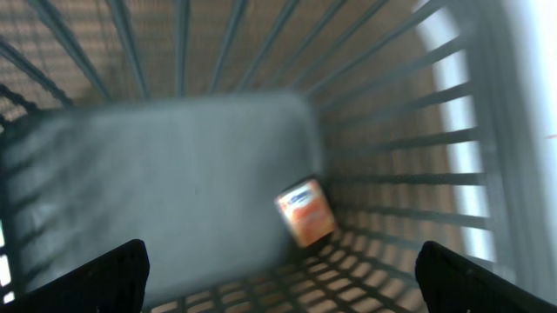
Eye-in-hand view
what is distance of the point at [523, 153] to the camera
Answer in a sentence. The camera is 0.197m from the point at [523, 153].
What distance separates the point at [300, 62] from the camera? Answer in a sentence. It's 0.298m away.
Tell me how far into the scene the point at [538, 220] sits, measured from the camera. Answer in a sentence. That's 0.197m.
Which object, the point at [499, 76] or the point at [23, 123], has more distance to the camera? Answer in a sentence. The point at [23, 123] is the farther one.
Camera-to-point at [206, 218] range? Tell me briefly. Estimated at 0.348m.
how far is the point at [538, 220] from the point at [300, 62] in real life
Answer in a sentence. I'd say 0.239m.
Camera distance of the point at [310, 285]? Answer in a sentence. It's roughly 0.313m from the lens.
